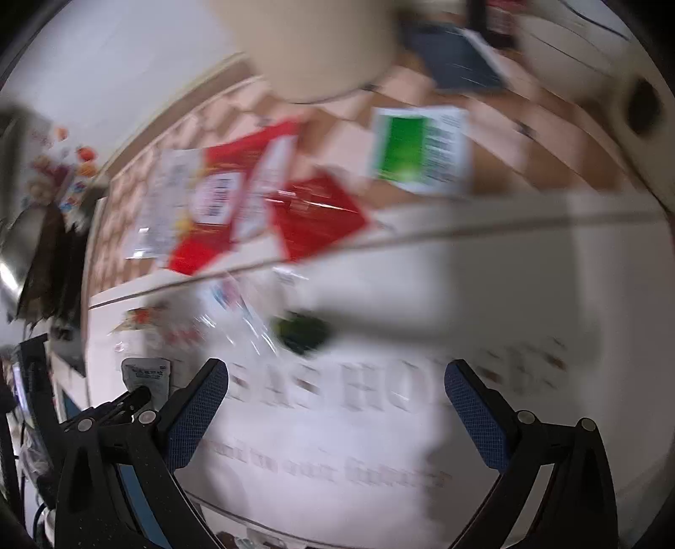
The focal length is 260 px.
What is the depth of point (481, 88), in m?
0.149
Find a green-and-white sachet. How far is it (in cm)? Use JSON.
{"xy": [422, 148], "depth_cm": 16.2}
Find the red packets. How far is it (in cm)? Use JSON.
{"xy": [308, 216], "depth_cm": 18.2}
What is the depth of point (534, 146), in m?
0.131
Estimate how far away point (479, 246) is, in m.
0.139
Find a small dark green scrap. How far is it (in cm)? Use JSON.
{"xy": [302, 334], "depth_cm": 16.7}
